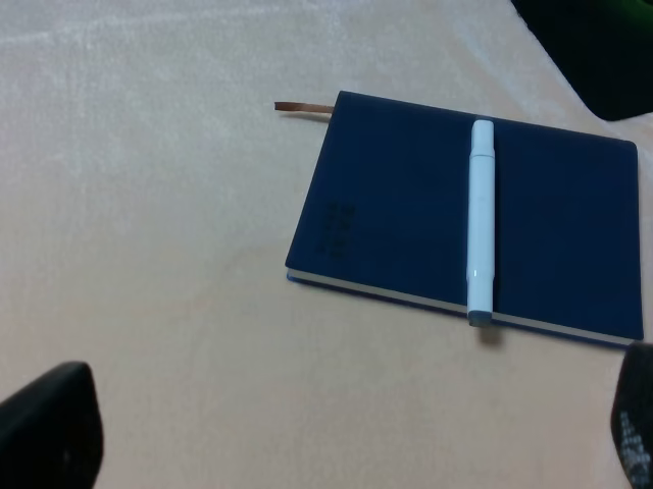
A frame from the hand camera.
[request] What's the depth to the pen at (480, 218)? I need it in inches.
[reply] 14.8
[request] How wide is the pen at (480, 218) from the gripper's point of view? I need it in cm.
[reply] 1.6
